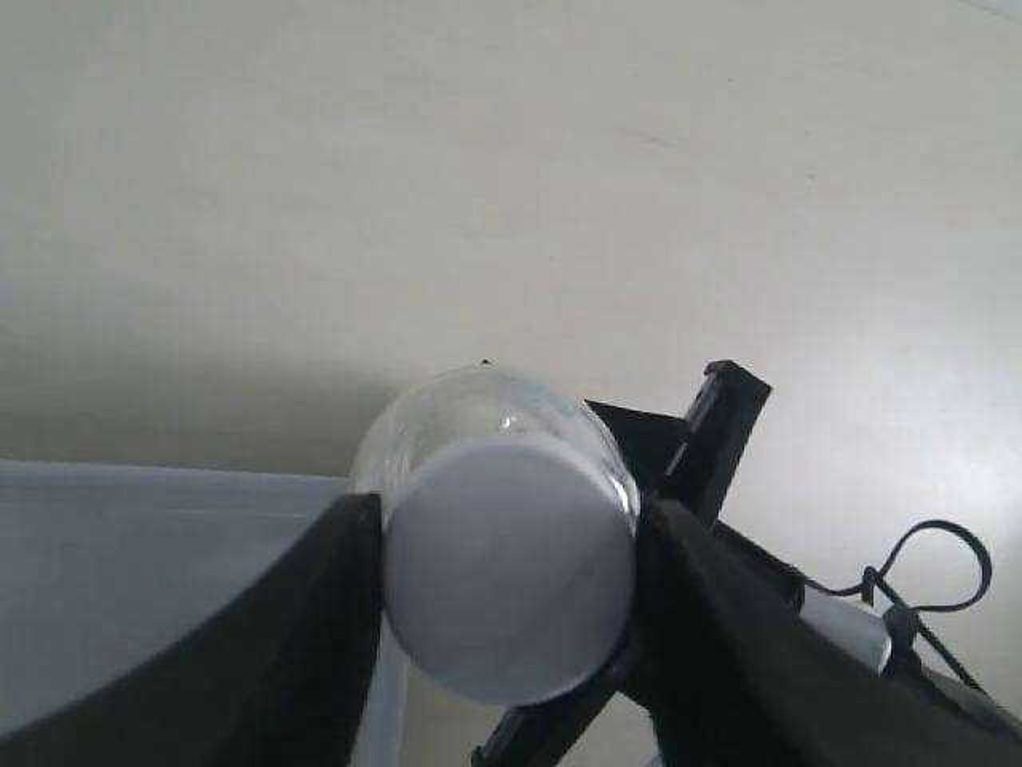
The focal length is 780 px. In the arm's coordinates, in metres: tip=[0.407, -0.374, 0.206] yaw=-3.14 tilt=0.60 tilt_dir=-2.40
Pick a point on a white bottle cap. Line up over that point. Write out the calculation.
White bottle cap: at (510, 566)
Going straight down, the gripper lands at: (519, 558)
Gap right in the image ~ -0.011 m
Gap up in the image ~ 0.004 m
Image right, in the arm's axes = (cos(yaw), sin(yaw)) = (cos(-3.14), sin(-3.14)) = (-1.000, -0.002)
Image up, in the arm's axes = (-sin(yaw), cos(yaw)) = (0.002, -1.000)
Move = gap right * image right + gap up * image up = -0.011 * (-1.000, -0.002) + 0.004 * (0.002, -1.000) = (0.011, -0.004) m
New position = tip + move = (0.407, -0.374) + (0.011, -0.004) = (0.418, -0.378) m
Length of the move = sqrt(0.011**2 + (-0.004)**2) = 0.012 m
Lined up to begin with (within 0.02 m)? 0.012 < 0.02, so yes
